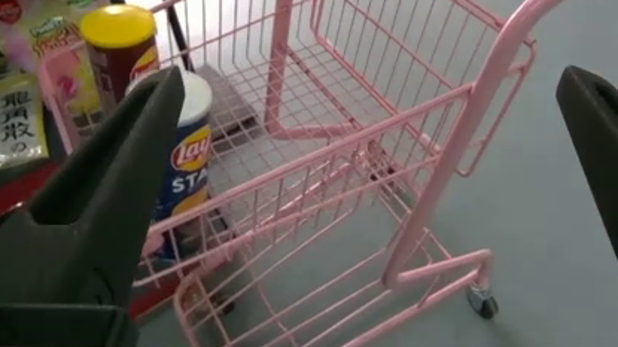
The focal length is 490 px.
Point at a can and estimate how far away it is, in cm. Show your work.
Pixel: (118, 26)
Edge pixels: (91, 64), (155, 46)
Apparent size = sqrt((155 - 91)^2 + (64 - 46)^2) = 66 px
Real size ≈ 6.2 cm
Depth = focal length * real size / apparent size = 490 * 6.2 / 66 = 46.0 cm
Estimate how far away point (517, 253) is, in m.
1.126
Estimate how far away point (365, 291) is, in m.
1.032
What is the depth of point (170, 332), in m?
1.020
